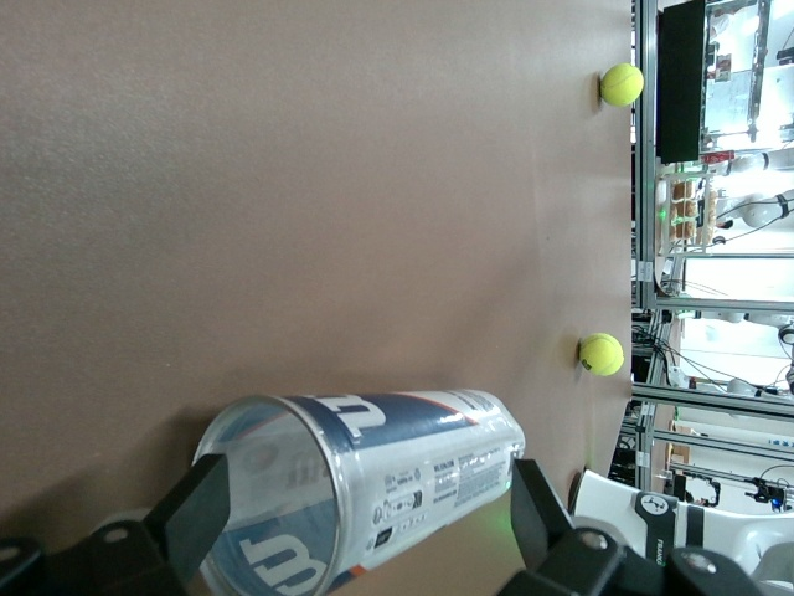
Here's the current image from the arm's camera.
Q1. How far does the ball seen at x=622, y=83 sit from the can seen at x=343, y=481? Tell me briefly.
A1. Best guess: 855 mm.

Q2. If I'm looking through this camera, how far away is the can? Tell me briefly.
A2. 152 mm.

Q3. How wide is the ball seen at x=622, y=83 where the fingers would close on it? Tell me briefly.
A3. Maybe 66 mm.

